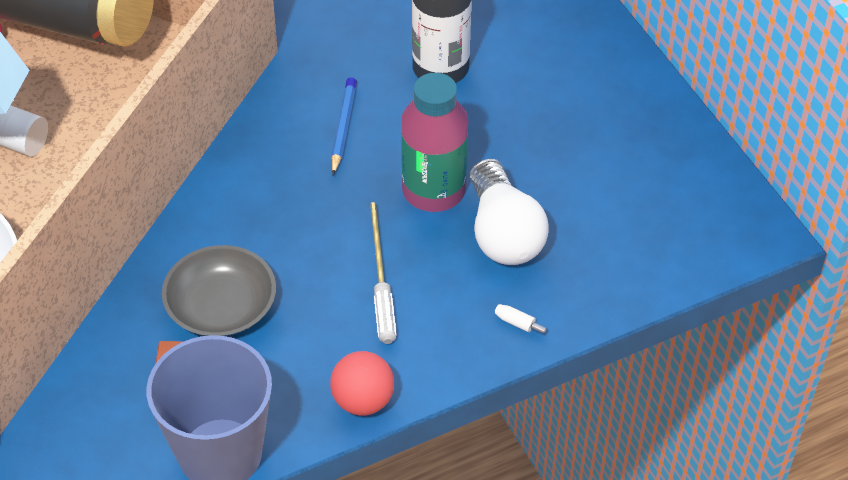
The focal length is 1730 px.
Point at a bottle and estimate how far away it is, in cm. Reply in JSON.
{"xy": [434, 145], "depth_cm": 122.2}
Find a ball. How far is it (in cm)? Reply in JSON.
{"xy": [362, 383], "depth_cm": 113.7}
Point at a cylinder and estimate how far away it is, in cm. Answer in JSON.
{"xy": [23, 131], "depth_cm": 128.5}
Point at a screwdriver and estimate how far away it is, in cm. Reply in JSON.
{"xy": [382, 292], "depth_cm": 121.7}
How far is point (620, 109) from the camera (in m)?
1.34
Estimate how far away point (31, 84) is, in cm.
135.5
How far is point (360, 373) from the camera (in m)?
1.14
